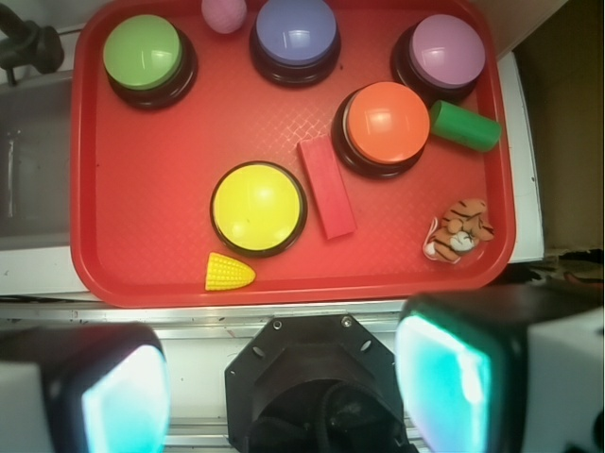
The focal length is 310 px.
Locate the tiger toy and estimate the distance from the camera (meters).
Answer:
(460, 229), 0.267 meters

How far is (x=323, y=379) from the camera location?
202mm

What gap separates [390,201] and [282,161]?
10.9 cm

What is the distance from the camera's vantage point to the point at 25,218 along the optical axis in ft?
0.953

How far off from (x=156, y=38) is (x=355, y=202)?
0.766 ft

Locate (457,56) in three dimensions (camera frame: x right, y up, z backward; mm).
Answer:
(153, 158, -268)

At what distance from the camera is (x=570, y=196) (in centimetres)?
27.4

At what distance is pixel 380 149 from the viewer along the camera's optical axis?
0.264m

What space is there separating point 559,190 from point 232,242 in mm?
319

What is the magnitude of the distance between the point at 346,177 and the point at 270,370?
0.602ft

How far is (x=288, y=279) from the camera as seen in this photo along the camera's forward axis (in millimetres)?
288

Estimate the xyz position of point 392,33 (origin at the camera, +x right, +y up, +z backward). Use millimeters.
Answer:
(106, 200, -303)

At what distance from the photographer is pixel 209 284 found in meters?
0.268

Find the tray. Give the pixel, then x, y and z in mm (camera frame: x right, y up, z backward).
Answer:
(142, 236), at (-136, -5, -288)

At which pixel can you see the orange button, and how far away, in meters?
[388, 123], 0.263 meters

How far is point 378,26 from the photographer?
302mm

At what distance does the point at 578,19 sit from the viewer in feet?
0.772
